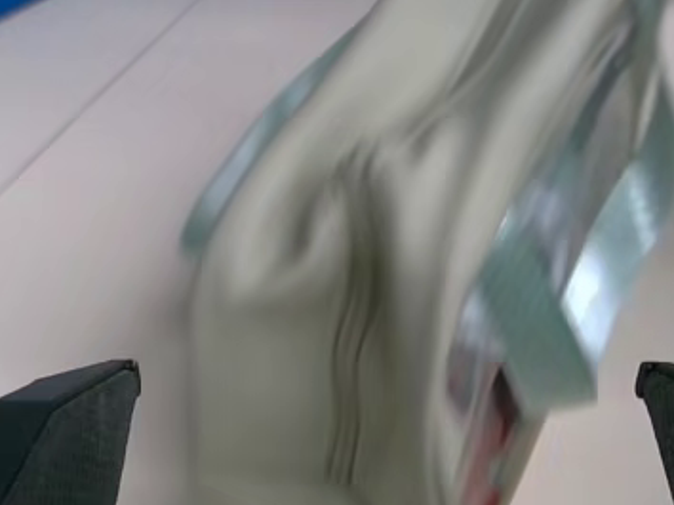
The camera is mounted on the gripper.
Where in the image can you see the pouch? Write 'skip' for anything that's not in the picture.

(438,258)

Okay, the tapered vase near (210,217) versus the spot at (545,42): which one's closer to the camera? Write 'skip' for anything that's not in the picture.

skip

